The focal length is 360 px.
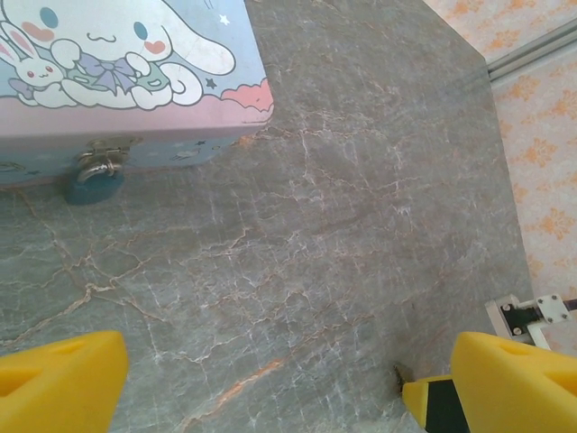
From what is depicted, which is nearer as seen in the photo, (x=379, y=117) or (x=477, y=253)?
(x=379, y=117)

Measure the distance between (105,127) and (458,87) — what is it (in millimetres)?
588

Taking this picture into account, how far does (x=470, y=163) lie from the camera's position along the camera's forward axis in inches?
21.08

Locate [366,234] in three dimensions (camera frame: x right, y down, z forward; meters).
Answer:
(0.079, 0.017, 0.342)

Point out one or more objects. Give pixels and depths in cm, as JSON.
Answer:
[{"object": "padlock", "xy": [93, 185], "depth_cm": 17.4}]

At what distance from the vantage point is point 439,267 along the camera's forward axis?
41.2 centimetres

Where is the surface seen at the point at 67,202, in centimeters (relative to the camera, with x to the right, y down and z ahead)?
(-11.7, -0.8, 18.9)

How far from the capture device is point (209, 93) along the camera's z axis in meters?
0.171

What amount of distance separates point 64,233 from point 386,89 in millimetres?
377

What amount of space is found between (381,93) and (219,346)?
337 mm

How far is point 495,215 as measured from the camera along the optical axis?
0.552m

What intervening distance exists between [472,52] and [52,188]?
732 mm

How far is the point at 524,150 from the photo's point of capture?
0.697 m

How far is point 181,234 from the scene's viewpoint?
0.226m

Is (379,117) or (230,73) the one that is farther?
(379,117)

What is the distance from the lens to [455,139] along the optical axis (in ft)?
1.711

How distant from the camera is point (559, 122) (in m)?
0.658

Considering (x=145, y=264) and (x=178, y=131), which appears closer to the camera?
(x=178, y=131)
